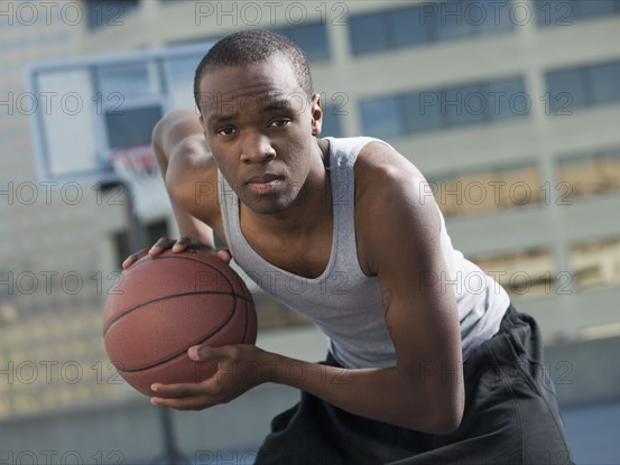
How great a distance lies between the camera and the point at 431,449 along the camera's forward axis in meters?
2.39

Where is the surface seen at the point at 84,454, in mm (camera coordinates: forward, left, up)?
(8825, 2074, -2043)

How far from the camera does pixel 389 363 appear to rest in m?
2.42

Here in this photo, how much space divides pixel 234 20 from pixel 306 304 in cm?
2077

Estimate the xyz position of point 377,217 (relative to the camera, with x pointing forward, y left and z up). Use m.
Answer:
(2.04, -0.14, 0.03)

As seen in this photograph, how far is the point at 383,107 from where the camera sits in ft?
72.1

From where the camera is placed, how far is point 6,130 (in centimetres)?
6870

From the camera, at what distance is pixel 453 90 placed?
73.0ft

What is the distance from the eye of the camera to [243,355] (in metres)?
2.12

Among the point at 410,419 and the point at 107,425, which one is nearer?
the point at 410,419

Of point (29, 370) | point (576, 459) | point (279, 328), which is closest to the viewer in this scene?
point (576, 459)

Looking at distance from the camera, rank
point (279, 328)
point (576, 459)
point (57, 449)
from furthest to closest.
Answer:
1. point (279, 328)
2. point (57, 449)
3. point (576, 459)

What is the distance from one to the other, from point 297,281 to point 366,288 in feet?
0.54

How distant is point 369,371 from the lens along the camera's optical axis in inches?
85.8

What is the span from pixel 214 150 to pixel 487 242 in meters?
19.9

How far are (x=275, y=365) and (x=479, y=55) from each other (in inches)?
816

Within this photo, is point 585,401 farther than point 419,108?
No

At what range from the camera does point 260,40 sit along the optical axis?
207 centimetres

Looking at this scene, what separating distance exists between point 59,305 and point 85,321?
4.92 metres

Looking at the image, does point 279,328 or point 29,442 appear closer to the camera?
point 29,442

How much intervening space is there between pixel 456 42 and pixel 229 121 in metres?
20.8

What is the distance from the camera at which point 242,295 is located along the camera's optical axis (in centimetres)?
243

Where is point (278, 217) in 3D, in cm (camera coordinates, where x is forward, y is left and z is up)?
(218, 7, 3)
